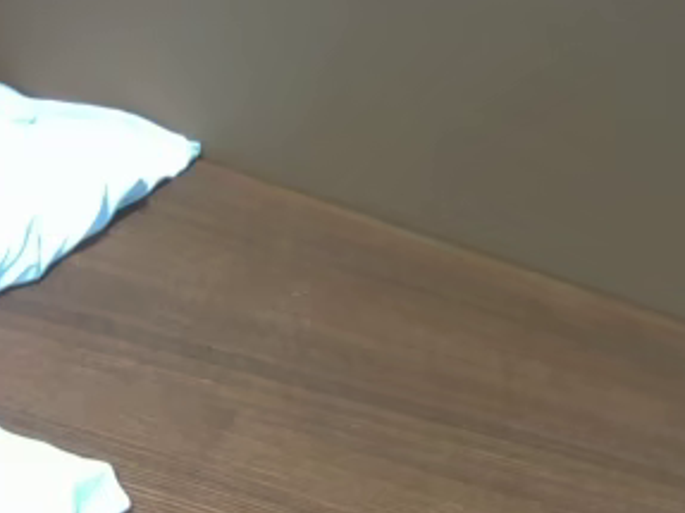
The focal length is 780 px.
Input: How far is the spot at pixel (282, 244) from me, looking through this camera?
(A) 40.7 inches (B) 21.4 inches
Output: B
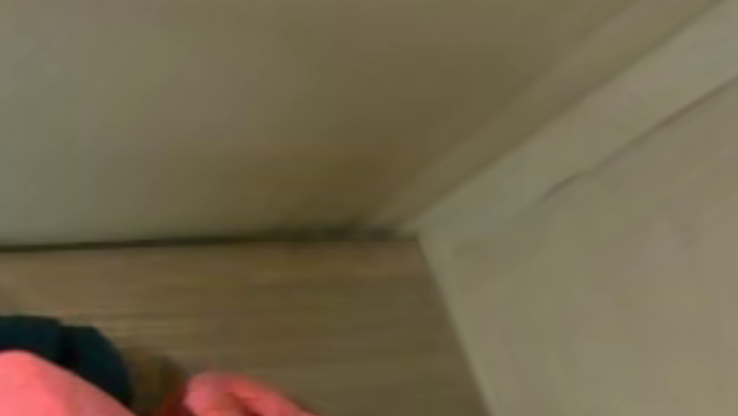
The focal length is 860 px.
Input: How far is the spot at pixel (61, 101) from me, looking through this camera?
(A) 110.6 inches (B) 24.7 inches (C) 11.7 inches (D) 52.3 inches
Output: C
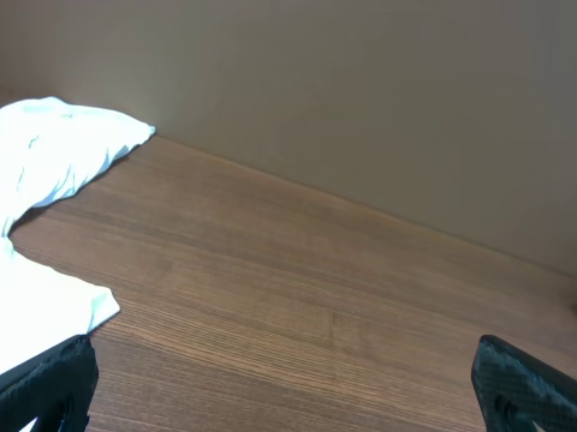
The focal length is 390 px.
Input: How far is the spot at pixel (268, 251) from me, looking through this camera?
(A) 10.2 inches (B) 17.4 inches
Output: B
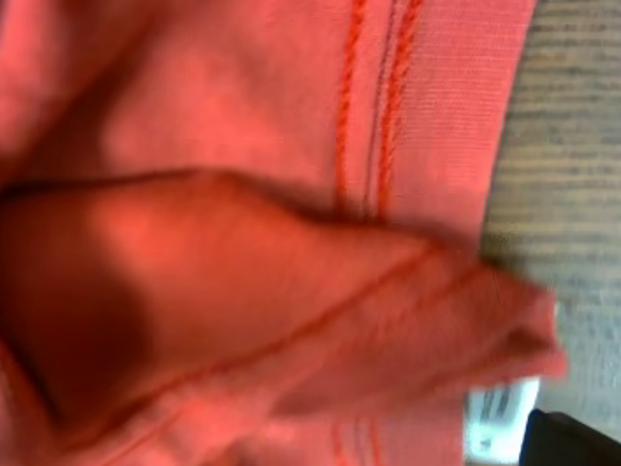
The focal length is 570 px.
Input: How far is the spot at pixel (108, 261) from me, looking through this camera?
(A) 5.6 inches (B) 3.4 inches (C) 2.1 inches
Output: B
